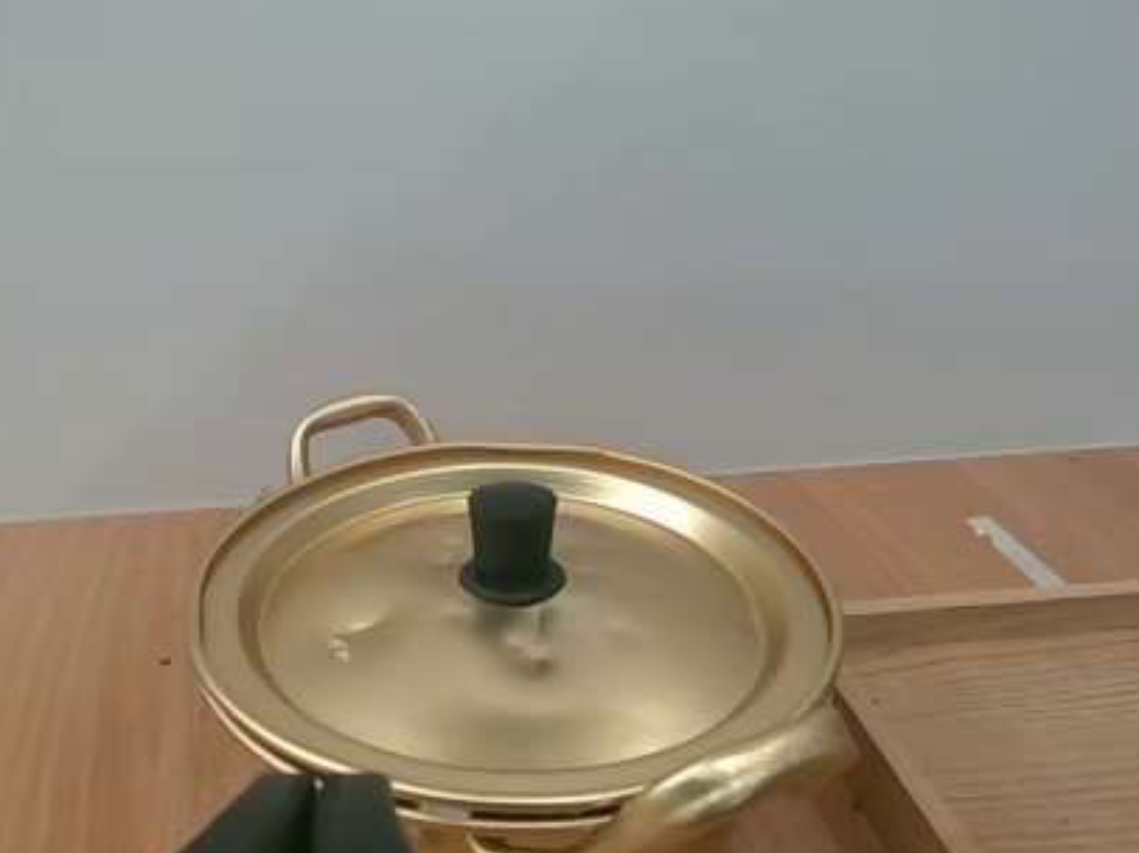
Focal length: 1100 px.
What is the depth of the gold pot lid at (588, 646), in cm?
29.3
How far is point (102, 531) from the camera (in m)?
0.472
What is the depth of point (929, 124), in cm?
44.0
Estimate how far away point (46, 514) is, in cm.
48.2
